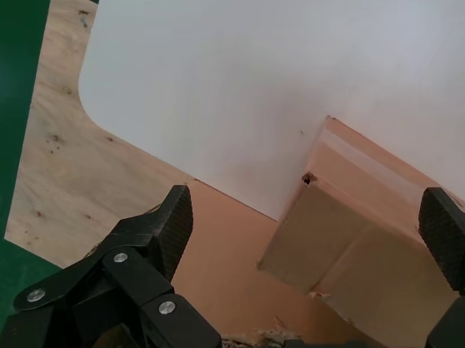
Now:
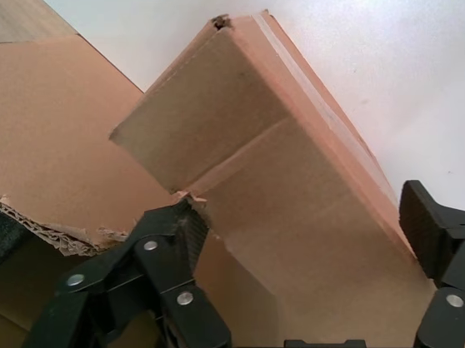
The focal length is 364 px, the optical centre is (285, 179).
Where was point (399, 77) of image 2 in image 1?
[460, 122]
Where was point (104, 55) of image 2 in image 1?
[215, 183]
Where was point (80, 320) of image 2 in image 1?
on the gripper
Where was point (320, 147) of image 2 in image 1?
[397, 227]
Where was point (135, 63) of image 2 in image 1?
[239, 182]
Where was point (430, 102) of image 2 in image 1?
out of view
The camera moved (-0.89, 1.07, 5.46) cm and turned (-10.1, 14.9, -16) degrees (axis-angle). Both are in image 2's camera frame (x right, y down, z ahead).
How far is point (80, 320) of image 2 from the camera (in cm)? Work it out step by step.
In image 1: it moves with the camera, so can't triangulate
Estimated depth ~ 8.6 cm
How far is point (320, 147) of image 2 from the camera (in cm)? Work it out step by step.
In image 1: (397, 227)
Lens distortion: small
Corrected for the turn = (397, 227) rotated by (10.1, -14.9, 16) degrees = (291, 177)
Disparity in y = 177 - 147 = 30 px
Pixels from centre = 177 - 179 = -2 px
Depth = (focal length * move down - pixels from centre * move ahead) / disparity = (364 * 1.07 - (-2) * 5.46) / 30 = (389.48 - (-10.92)) / 30 = 400.4 / 30 = 13.3 cm
